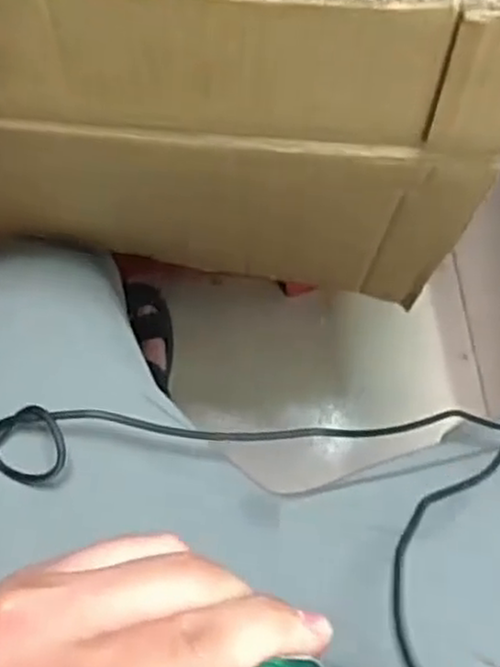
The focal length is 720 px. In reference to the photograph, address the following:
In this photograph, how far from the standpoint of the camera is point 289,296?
3.434 feet

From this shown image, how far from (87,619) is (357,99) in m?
0.23

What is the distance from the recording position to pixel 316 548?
0.48 metres

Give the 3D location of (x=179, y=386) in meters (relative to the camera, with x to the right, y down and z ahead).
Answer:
(-0.104, 0.077, 1.060)

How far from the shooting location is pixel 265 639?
0.669 feet

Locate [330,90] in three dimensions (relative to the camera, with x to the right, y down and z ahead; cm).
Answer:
(3.5, -10.6, 30.9)

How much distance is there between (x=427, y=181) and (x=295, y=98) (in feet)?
0.27

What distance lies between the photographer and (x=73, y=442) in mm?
438

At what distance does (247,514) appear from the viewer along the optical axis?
471 millimetres

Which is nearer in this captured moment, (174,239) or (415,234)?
(415,234)

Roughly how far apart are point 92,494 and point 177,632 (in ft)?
0.84

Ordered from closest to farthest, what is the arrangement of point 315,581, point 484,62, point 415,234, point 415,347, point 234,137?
1. point 484,62
2. point 234,137
3. point 415,234
4. point 315,581
5. point 415,347

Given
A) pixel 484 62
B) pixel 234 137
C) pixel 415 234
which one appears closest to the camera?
pixel 484 62

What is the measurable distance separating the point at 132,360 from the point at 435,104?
0.31m

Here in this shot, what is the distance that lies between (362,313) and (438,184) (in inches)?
28.17

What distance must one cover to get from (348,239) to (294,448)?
22.78 inches

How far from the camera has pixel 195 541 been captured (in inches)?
18.03

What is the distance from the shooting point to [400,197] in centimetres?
37.7

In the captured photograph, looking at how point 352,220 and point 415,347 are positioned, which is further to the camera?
point 415,347

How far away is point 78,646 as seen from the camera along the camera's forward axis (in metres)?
0.19

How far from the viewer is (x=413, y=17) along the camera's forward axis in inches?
10.74

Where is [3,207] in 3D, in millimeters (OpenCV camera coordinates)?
(-163, -83, 465)

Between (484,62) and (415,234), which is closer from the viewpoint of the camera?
(484,62)
